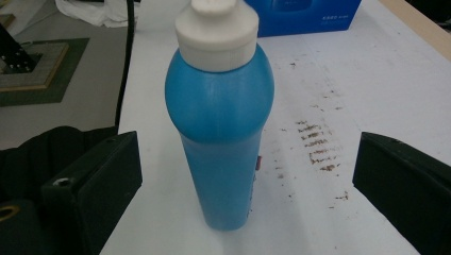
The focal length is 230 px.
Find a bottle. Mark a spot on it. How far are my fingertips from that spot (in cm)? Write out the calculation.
Where the fingertips would meet: at (243, 140), depth ≈ 11.2 cm
Bottle: at (223, 132), depth ≈ 9.7 cm
Ahead = object depth − fingertip depth = 9.7 − 11.2 = -1.5 cm
Right of the fingertips ≈ -0.9 cm
Down from the fingertips ≈ -0.4 cm
Distance = √(ahead² + right² + down²) = √((-1.5)² + (-0.9)² + (-0.4)²) = 1.8 cm
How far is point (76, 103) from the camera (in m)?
1.22
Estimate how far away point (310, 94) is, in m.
0.32
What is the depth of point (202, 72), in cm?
9.0
